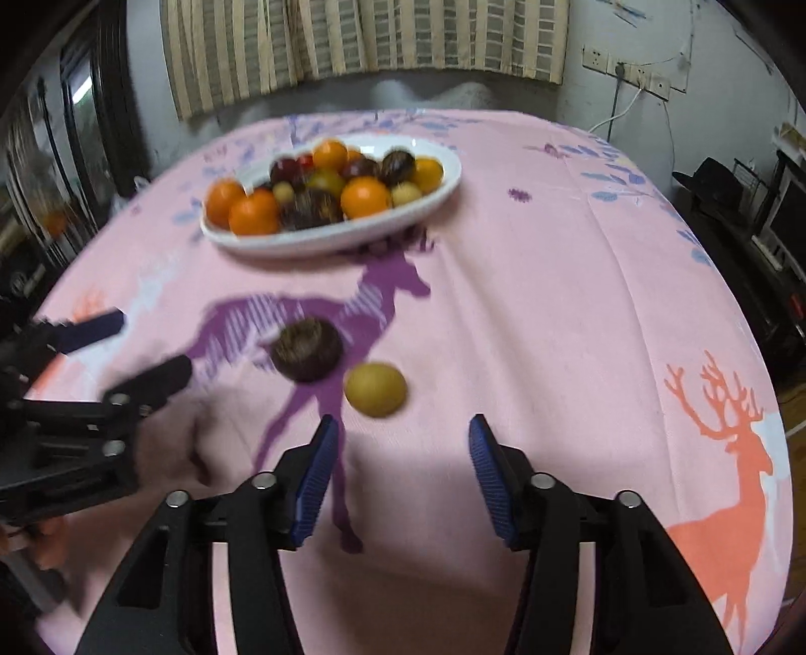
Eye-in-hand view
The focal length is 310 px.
A gripper closing on the dark round fruit at (309,348) needs an opening of about 4 centimetres.
The span of the small yellow fruit at (376,387) from edge to edge is 3 centimetres.
Seen from the camera, the wrinkled dark fruit at (398,162) lies at a depth of 21 centimetres.
